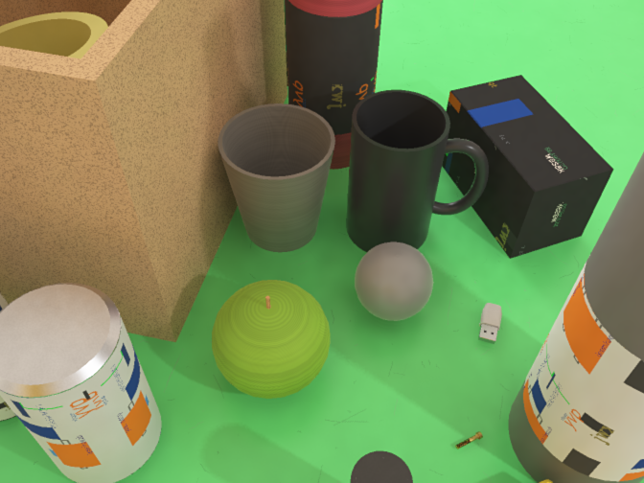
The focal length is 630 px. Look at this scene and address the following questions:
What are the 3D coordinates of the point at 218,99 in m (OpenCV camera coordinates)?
(-0.072, -0.100, 0.449)

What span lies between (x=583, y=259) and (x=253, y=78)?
12.10 inches

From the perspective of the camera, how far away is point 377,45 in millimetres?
503

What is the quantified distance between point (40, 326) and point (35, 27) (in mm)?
233

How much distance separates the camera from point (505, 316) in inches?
18.51

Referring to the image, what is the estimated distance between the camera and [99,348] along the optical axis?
31.0 cm

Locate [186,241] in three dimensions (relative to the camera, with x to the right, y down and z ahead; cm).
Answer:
(-9.3, 0.0, 43.7)

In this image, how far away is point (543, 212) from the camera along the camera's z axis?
47.3 centimetres

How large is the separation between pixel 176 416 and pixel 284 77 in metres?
0.345

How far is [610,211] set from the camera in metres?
0.543

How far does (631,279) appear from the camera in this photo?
0.255 m

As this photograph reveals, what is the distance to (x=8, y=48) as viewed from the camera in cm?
30.3

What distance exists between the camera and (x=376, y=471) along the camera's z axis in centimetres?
31.6

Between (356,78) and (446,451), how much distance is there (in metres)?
0.290

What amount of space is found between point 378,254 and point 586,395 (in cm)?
17.3

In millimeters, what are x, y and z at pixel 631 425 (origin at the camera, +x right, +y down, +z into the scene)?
(151, 89, 302)

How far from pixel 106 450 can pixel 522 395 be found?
246 mm

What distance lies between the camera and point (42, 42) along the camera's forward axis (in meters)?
0.450
